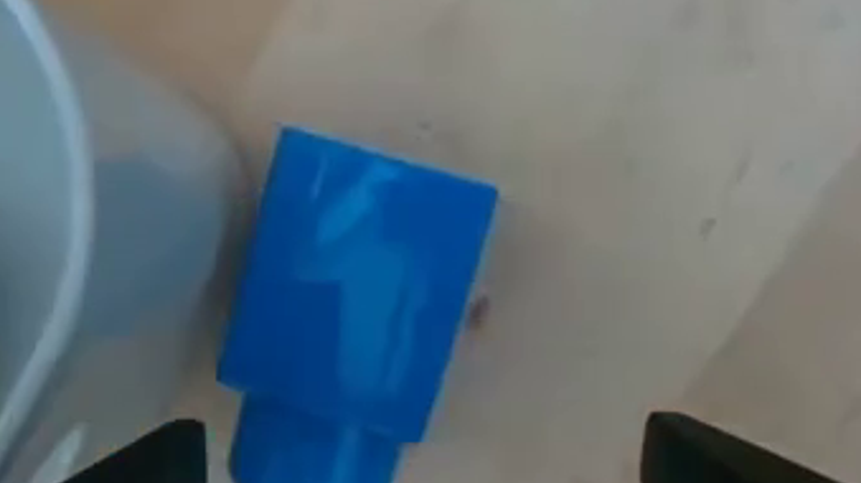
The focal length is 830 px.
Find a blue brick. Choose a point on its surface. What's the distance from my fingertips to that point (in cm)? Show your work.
Where the fingertips would meet: pixel (420, 442), depth: about 11.0 cm
Blue brick: pixel (359, 354), depth: about 11.3 cm
Ahead = object depth - fingertip depth = 11.3 - 11.0 = 0.3 cm
Right of the fingertips: about -0.8 cm
Down from the fingertips: about -1.1 cm
Total distance = sqrt(ahead^2 + right^2 + down^2) = sqrt(0.3^2 + (-0.8)^2 + (-1.1)^2) = 1.4 cm
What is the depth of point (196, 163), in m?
0.12
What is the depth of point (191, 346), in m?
0.14
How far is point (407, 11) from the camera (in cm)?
13.7
